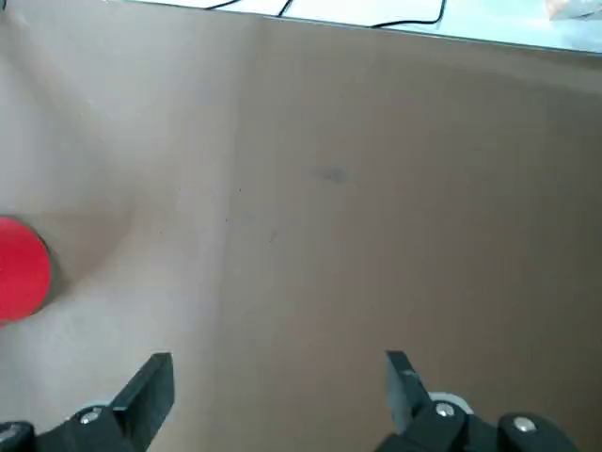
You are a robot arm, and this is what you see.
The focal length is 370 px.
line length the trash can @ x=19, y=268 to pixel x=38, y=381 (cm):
22.4
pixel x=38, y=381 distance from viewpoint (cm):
63.2
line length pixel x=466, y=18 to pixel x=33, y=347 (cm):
95.9
